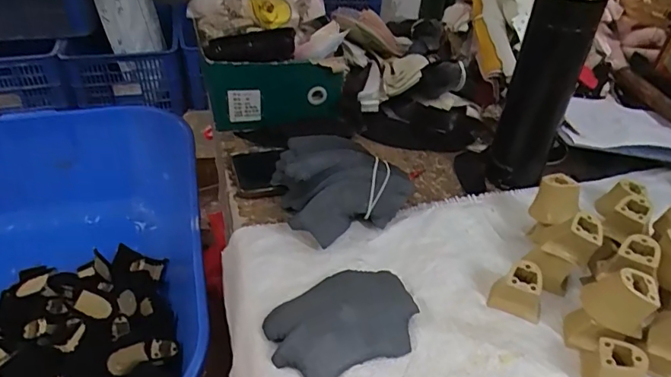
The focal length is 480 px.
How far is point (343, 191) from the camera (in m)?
0.467
